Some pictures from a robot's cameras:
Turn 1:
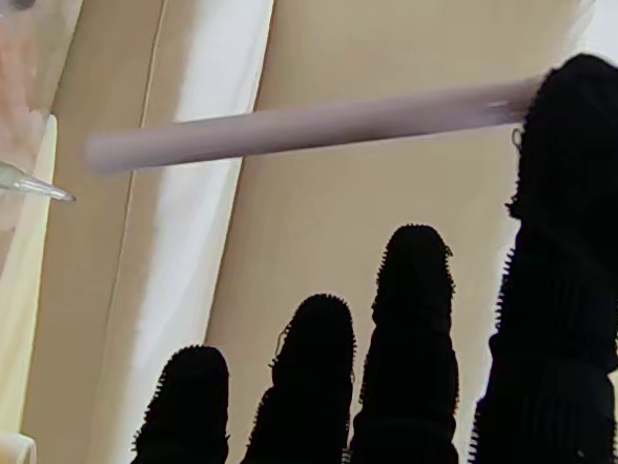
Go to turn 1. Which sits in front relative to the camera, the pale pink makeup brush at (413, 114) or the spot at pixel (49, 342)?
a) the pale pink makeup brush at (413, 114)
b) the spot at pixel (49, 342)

a)

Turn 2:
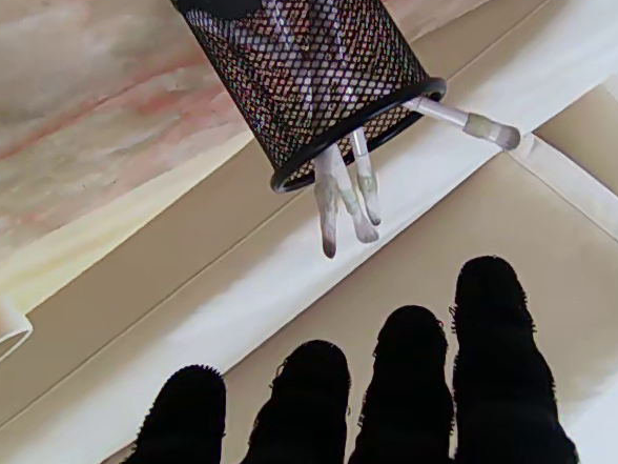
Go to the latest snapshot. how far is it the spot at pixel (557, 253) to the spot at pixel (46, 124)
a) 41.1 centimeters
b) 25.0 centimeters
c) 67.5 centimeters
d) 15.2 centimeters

a)

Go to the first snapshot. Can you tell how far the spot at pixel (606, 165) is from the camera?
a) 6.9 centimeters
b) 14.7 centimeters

a)

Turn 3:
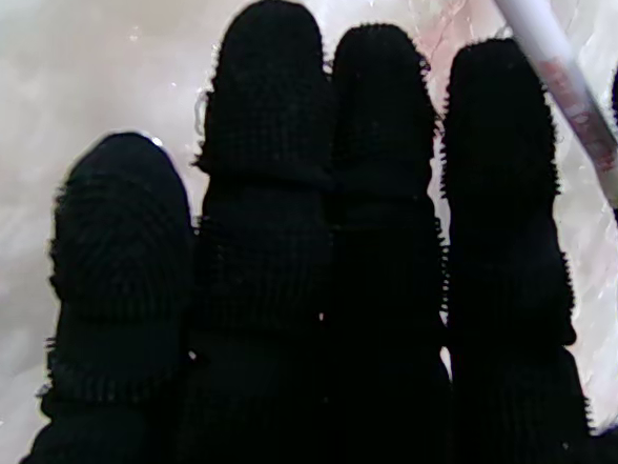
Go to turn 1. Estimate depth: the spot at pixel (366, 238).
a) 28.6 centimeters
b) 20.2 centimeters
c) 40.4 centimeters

c)

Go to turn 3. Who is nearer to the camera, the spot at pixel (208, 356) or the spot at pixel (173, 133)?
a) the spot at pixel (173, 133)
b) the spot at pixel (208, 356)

b)

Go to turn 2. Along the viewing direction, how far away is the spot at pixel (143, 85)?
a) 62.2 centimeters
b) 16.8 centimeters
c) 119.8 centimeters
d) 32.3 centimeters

d)

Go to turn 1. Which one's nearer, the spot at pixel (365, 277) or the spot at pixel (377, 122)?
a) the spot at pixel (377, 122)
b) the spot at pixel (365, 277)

a)

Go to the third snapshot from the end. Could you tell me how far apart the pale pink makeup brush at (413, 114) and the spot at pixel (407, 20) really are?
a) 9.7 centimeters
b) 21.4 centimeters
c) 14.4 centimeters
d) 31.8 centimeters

d)

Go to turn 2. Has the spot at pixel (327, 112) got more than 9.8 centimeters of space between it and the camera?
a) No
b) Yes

b)

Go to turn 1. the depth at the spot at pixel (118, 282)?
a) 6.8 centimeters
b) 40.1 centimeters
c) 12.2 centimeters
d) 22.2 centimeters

b)

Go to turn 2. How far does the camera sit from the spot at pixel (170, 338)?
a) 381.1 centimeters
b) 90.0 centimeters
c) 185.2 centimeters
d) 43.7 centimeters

d)

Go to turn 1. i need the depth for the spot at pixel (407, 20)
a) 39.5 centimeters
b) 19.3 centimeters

a)

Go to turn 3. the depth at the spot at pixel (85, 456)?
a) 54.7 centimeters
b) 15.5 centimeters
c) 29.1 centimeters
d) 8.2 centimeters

d)

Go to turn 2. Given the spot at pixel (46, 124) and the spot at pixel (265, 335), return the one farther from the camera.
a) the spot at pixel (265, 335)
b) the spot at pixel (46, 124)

a)

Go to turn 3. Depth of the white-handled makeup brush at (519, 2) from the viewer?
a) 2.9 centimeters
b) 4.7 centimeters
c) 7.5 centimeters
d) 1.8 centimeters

c)

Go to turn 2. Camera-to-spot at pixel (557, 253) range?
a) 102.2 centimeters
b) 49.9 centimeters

b)

